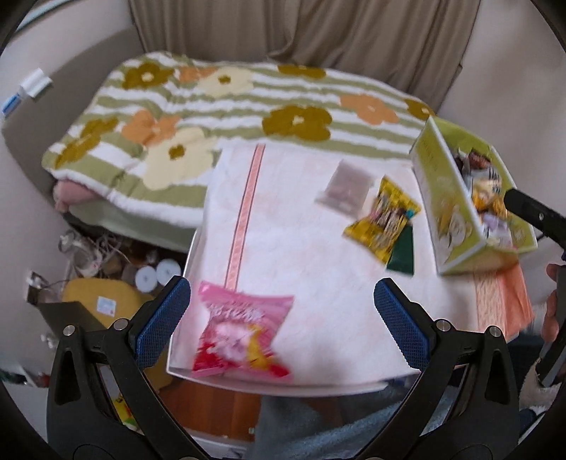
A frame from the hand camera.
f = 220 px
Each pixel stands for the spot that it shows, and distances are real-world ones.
A straight line from pixel 379,74 to pixel 129,98 would be 148.7 cm long.
From the lens, pixel 205,309 is about 24.9 cm away.
The camera sees pixel 129,98 at a depth of 69.9 cm.
The z-distance from the camera to pixel 379,74 is 113.5 cm.
Given pixel 108,299 and pixel 198,74, the farther one from the lens is pixel 198,74.
The vector from pixel 108,299 to pixel 284,363 has a length of 63.3 cm.
Measured point to point, pixel 205,309 and pixel 198,74 are 121.2 cm apart.
